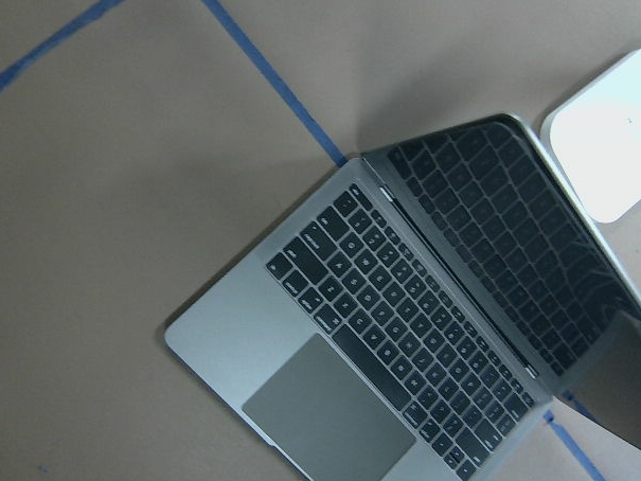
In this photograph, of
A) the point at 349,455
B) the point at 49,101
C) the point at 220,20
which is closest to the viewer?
the point at 49,101

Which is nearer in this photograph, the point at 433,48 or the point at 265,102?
the point at 265,102

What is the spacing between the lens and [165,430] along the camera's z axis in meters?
0.380

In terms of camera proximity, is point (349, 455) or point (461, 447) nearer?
point (349, 455)

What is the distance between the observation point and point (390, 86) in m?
0.422

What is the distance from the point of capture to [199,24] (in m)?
0.376

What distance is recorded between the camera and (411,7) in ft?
1.393

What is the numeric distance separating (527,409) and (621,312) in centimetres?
24.7

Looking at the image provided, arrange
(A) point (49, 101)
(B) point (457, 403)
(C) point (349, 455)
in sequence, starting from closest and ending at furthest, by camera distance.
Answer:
1. (A) point (49, 101)
2. (C) point (349, 455)
3. (B) point (457, 403)

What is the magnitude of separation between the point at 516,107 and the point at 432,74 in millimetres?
90

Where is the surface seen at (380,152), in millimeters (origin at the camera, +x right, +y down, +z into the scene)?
(46, -67, 371)

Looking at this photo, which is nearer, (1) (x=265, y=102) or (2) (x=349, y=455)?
(1) (x=265, y=102)

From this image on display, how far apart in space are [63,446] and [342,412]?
0.214 m

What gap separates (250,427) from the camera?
39.9 cm

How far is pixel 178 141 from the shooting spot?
37.5cm

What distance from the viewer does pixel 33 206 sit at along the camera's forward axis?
34.9cm

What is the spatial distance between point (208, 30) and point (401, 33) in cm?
16.2

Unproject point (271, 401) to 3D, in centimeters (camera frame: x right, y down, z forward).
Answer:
(-3.9, 13.0, 40.0)

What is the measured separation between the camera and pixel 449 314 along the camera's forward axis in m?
0.443

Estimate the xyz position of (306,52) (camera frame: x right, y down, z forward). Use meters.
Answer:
(-0.011, -0.153, 0.400)

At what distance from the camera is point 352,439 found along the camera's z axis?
421 mm

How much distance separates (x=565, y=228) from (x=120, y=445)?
341 mm

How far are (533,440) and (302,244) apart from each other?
30.1 centimetres
